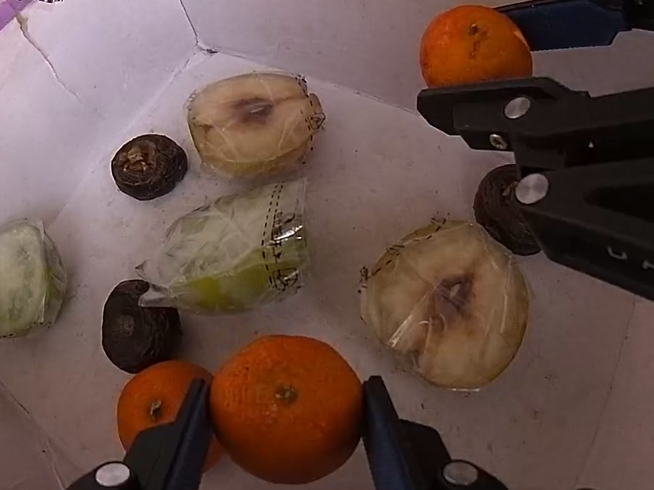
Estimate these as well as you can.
Not the length, the width: how wide is the orange at (287, 397)?
1: 1.8 cm
2: 15.7 cm
3: 3.8 cm
4: 7.7 cm
Answer:
3
